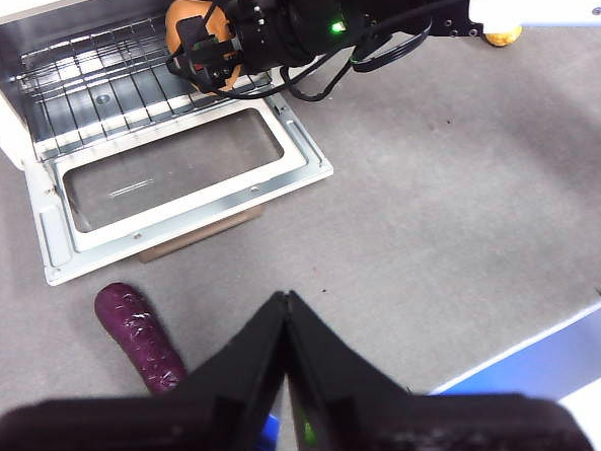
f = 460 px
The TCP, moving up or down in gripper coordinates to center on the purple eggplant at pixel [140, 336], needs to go 16.9 cm down.
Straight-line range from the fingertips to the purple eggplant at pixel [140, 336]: 31.4 cm.
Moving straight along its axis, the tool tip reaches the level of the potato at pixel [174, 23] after 37.6 cm.
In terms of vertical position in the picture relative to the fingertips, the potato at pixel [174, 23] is further up.
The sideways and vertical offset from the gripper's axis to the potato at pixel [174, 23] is 10.7 cm left and 8.6 cm up.
